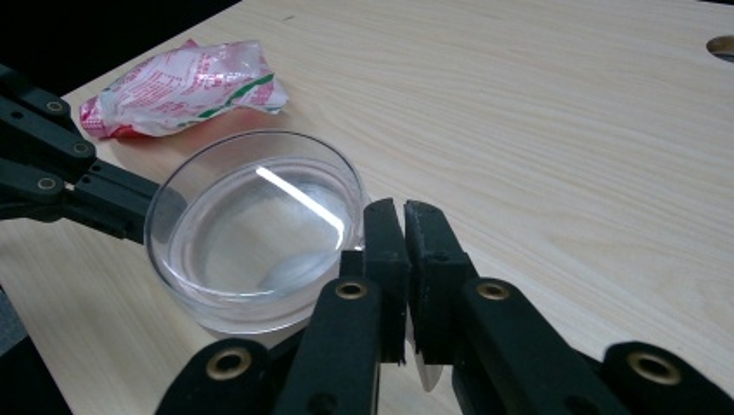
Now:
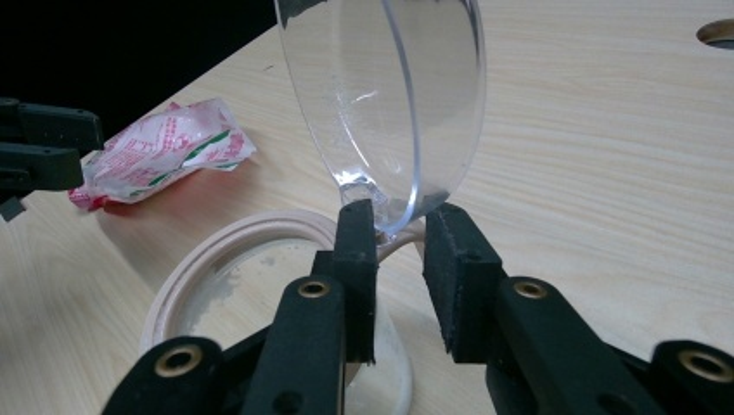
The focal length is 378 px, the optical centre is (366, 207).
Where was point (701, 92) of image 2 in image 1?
[708, 98]
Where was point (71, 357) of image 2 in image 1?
[102, 279]
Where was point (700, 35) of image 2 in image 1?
[708, 46]
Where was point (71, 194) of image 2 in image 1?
[84, 120]
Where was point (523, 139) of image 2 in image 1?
[550, 120]
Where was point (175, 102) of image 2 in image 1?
[192, 40]
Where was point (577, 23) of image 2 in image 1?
[600, 19]
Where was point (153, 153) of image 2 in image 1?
[182, 88]
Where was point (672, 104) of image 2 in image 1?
[683, 105]
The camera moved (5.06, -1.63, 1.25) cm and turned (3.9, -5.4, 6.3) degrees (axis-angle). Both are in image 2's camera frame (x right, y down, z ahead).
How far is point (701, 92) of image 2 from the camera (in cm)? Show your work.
In image 1: (708, 98)
Lens distortion: small
With the camera's turn undone = (708, 98) rotated by (-3.9, 5.4, -6.3) degrees = (756, 75)
Disparity in x = 756 - 701 = 55 px
Pixels from centre = 756 - 366 = 390 px
Depth = (focal length * move right - pixels from centre * move ahead) / disparity = (378 * 5.06 - 390 * 1.25) / 55 = (1912.68 - 487.5) / 55 = 1425.18 / 55 = 25.9 cm
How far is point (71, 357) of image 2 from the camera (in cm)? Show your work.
In image 1: (102, 279)
Lens distortion: small
With the camera's turn undone = (102, 279) rotated by (-3.9, 5.4, -6.3) degrees = (158, 327)
Disparity in x = 158 - 71 = 87 px
Pixels from centre = 158 - 366 = -208 px
Depth = (focal length * move right - pixels from centre * move ahead) / disparity = (378 * 5.06 - (-208) * 1.25) / 87 = (1912.68 - (-260)) / 87 = 2172.68 / 87 = 25.0 cm
